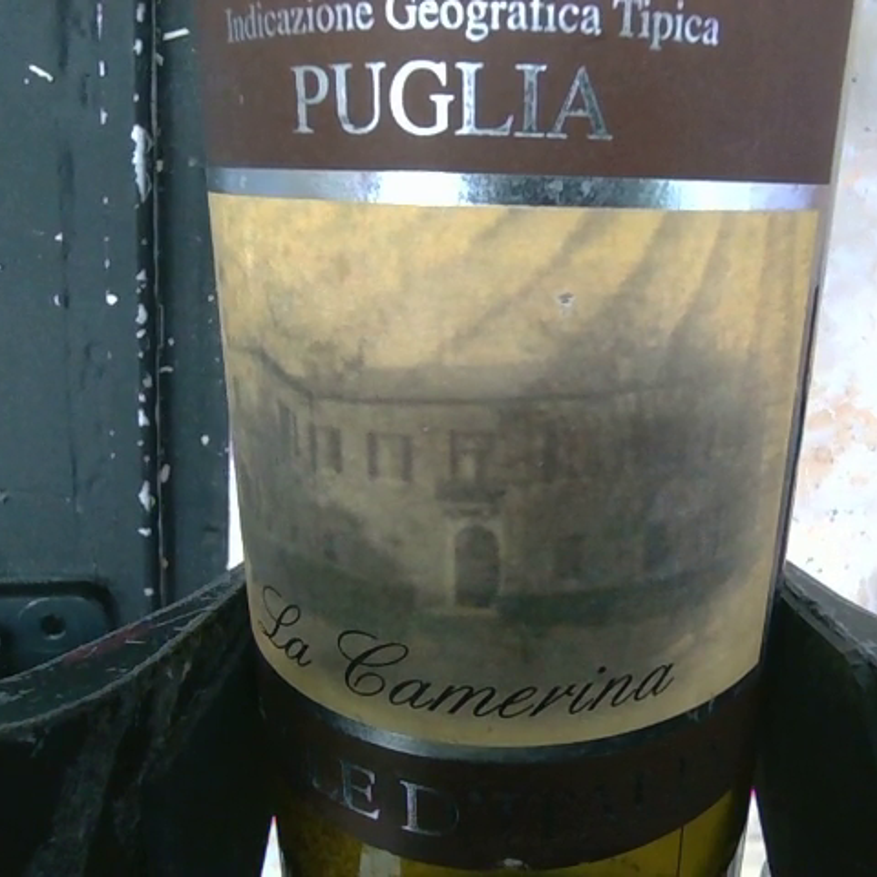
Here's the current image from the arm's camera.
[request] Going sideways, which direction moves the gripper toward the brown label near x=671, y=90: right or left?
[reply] right
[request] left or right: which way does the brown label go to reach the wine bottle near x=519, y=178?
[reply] left
